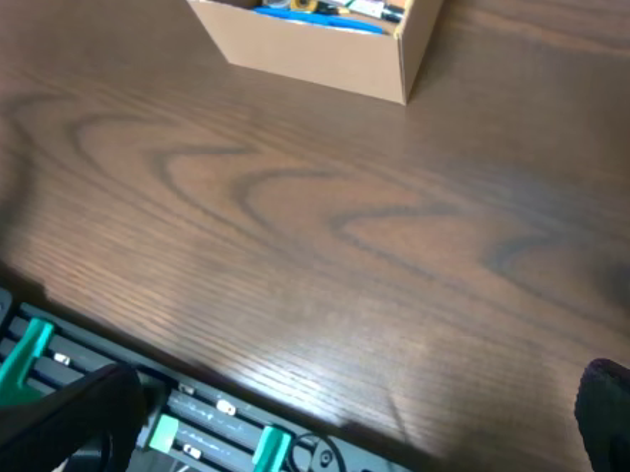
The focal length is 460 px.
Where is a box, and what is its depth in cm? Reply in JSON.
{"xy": [361, 63], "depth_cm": 38.9}
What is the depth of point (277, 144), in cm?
44.2
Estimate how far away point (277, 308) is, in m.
0.398
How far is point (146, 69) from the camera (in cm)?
49.0
